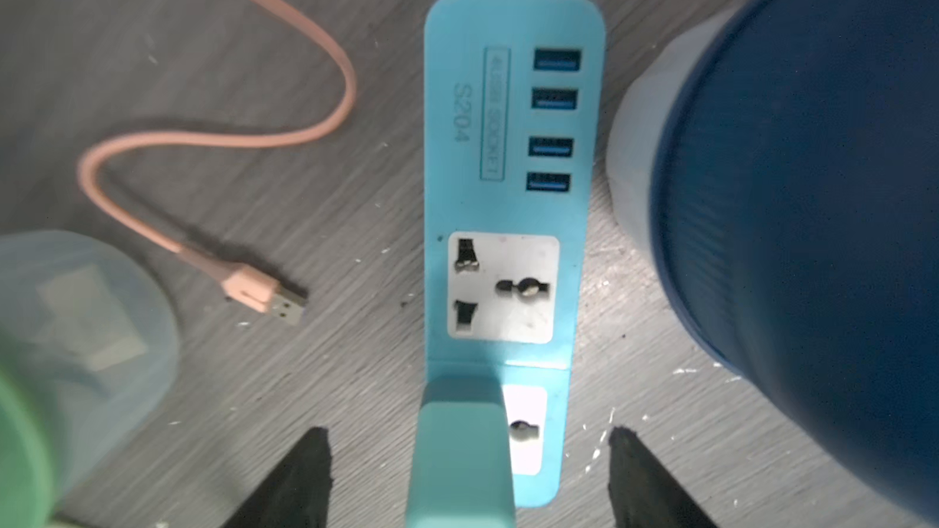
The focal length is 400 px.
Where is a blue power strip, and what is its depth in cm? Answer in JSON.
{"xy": [513, 49], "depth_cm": 10.3}
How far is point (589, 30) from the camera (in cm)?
10.1
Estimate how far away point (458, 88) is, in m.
0.106
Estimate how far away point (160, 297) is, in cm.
15.4
